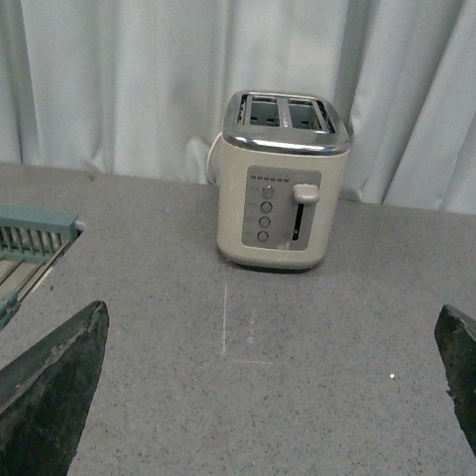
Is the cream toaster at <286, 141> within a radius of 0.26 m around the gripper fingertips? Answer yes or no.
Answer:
No.
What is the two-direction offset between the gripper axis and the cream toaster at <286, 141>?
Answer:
0.052 m right, 0.051 m down.
